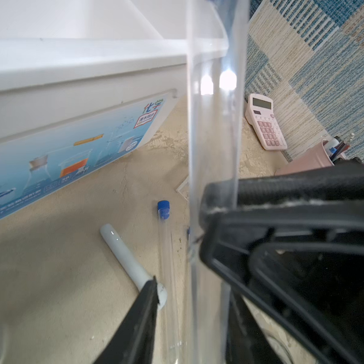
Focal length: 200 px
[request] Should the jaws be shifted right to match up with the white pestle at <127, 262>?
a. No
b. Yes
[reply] a.
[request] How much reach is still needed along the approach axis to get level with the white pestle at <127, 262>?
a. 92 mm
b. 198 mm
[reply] a.
